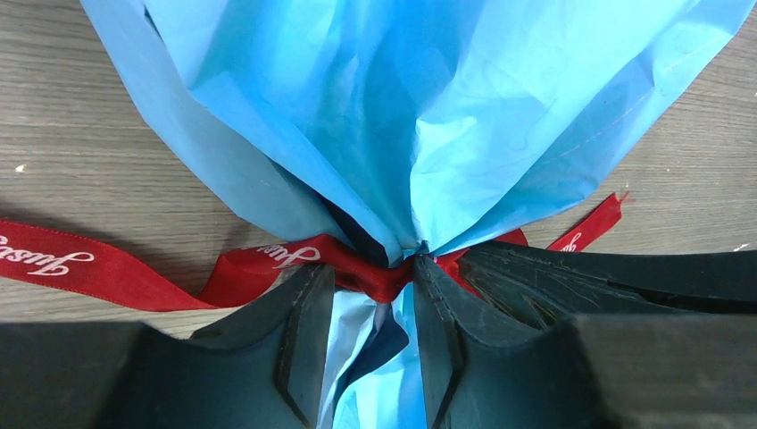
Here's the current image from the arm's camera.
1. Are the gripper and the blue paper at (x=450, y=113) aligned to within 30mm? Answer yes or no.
No
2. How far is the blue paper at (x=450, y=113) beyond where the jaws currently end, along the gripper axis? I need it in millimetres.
About 7mm
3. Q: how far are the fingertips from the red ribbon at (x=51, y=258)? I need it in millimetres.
About 115mm
